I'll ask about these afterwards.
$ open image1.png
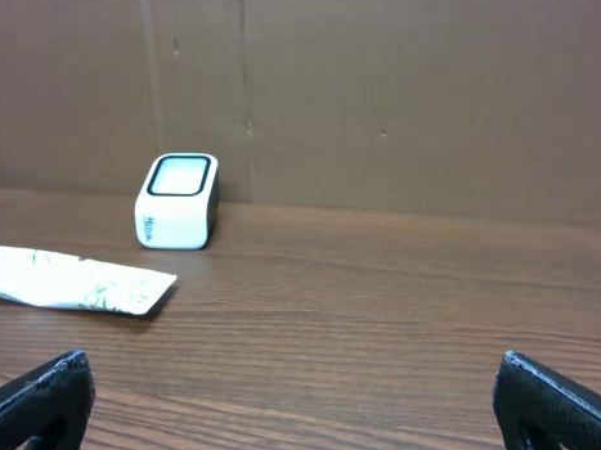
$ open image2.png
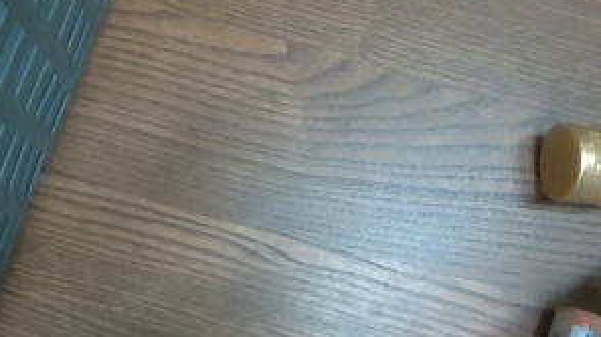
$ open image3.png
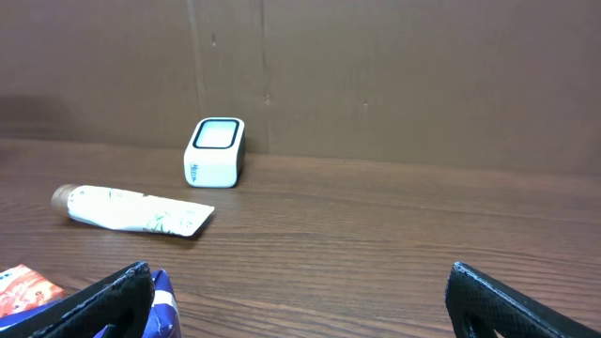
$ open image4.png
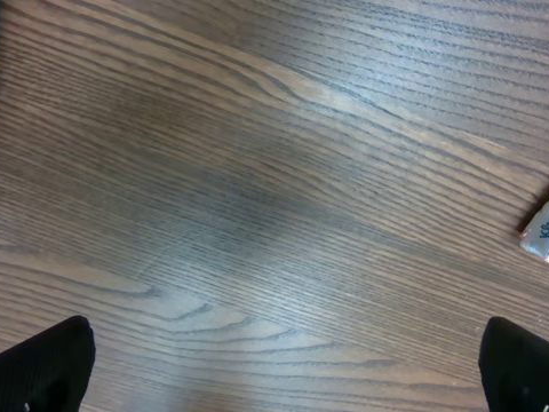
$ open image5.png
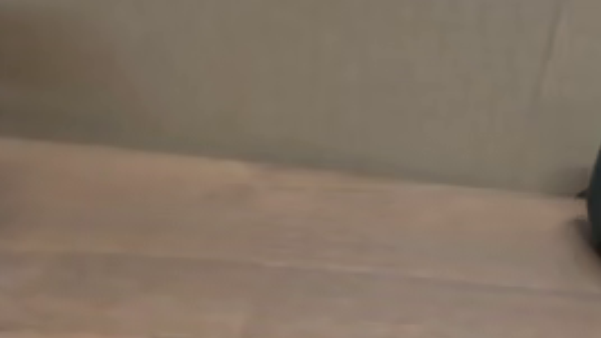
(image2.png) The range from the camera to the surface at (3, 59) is 24.5cm.
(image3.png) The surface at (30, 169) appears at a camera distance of 59.4cm.
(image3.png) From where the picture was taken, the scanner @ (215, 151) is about 51.1cm away.
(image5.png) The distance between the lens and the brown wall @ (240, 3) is 59.2cm.
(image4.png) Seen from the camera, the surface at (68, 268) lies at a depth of 25.1cm.
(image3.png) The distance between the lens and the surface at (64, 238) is 40.2cm.
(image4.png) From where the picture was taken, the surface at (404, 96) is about 21.0cm away.
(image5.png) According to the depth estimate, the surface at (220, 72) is 61.6cm from the camera.
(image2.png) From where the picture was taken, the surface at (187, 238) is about 40.6cm away.
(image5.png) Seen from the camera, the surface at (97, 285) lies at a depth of 44.8cm.
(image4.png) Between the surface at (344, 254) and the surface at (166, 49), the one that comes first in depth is the surface at (166, 49).
